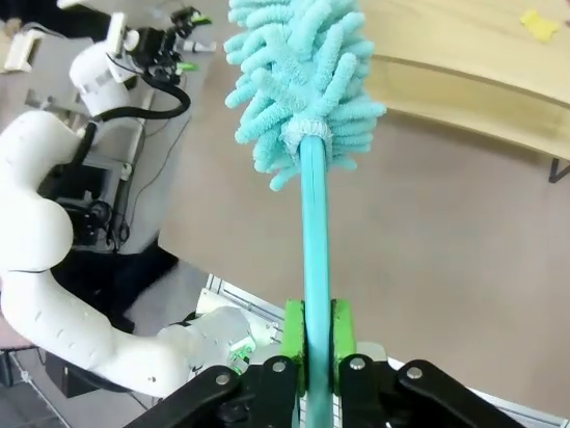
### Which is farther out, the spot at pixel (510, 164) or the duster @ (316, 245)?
spot at pixel (510, 164)

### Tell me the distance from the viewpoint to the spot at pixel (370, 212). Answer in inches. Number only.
26.9

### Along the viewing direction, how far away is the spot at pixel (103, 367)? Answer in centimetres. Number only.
56.5

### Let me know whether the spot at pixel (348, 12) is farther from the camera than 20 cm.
No.

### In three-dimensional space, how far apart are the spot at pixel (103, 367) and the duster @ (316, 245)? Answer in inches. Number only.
23.7

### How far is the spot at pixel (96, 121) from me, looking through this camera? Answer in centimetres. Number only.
67.6

